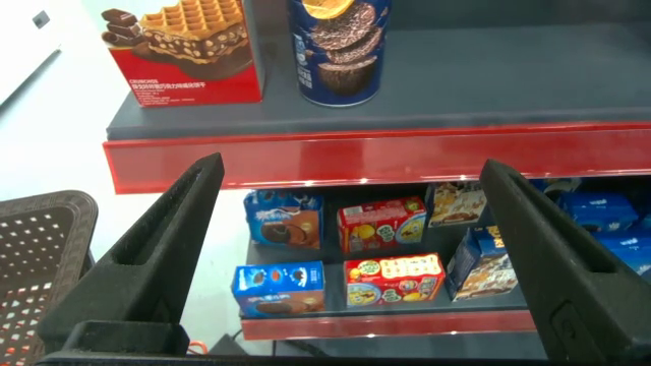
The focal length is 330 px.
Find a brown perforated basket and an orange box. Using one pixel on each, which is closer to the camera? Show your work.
Brown perforated basket: pixel (46, 220), depth ≈ 25.0 cm
Orange box: pixel (392, 280), depth ≈ 45.8 cm
Compare the depths: 25.0 < 45.8
Closer: brown perforated basket
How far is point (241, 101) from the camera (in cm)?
23.6
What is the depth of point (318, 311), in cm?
48.8
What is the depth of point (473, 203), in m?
0.563
